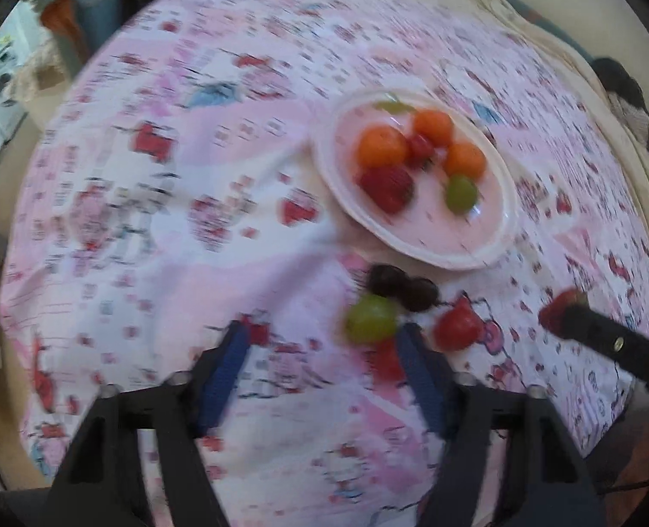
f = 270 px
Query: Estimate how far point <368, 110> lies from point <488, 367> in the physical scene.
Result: Just about 247 millimeters.
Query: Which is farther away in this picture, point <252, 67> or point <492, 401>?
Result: Point <252, 67> is further.
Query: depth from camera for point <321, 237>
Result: The camera is 171 millimeters from point <321, 237>.
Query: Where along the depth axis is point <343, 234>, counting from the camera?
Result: Close to 178 millimeters.
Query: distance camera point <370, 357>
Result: 158 millimeters or so.
